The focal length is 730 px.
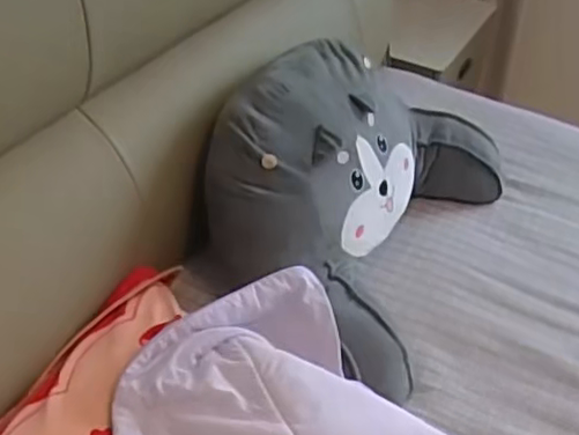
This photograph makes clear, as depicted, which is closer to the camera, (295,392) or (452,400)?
(295,392)

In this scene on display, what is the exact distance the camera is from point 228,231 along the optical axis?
104.2cm

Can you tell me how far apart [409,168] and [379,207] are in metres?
0.130

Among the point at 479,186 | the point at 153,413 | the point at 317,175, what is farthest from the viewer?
the point at 479,186

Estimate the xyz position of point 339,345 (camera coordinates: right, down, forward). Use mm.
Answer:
(64, 163, 939)

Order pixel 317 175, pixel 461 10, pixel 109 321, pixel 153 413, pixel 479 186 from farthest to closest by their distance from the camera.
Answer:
pixel 461 10 > pixel 479 186 > pixel 317 175 > pixel 109 321 > pixel 153 413

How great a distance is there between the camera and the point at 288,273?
3.214 feet

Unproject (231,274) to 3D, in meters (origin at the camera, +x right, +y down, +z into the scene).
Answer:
(-0.084, 0.083, 1.062)

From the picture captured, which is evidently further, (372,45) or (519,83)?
(519,83)

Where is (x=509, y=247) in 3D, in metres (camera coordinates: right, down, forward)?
(0.380, 0.051, 1.275)

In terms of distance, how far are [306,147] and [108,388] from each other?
41.2cm

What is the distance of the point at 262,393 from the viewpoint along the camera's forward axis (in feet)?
2.764

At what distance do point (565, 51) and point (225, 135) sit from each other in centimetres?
175.0

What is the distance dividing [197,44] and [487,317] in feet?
2.136

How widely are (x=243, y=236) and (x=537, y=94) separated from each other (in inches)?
68.60

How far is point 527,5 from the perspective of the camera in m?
2.253

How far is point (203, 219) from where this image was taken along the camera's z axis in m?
1.074

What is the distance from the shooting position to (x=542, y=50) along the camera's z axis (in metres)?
2.334

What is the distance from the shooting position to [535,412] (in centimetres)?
99.0

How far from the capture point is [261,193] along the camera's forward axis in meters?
0.999

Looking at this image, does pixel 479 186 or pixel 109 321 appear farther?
pixel 479 186

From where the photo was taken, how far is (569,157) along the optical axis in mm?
1476

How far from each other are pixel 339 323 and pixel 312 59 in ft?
1.410
